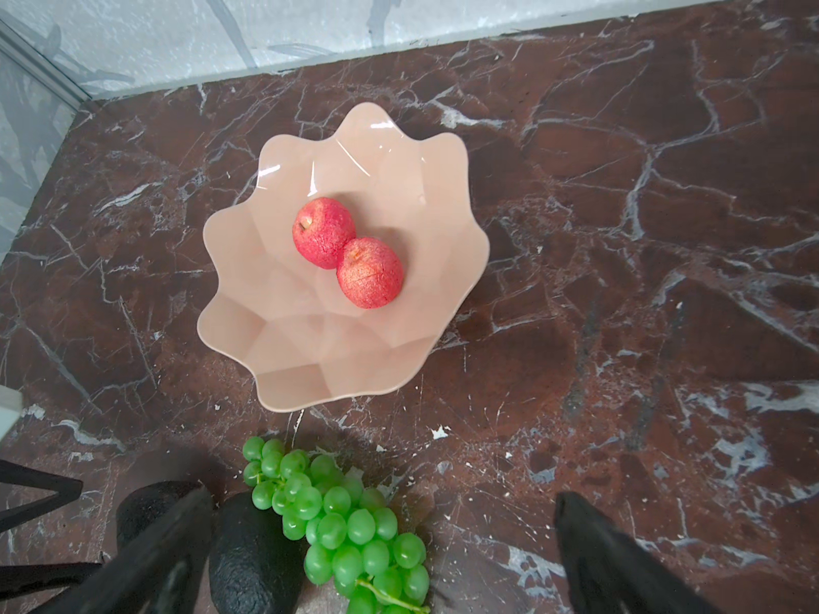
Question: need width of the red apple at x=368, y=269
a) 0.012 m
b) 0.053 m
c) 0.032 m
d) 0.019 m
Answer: b) 0.053 m

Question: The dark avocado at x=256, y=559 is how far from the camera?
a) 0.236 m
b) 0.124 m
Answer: a) 0.236 m

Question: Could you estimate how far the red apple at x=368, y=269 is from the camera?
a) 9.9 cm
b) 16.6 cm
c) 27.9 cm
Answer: c) 27.9 cm

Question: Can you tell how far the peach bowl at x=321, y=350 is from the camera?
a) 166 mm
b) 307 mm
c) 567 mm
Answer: b) 307 mm

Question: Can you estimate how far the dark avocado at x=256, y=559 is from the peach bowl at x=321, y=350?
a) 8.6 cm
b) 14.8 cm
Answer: b) 14.8 cm

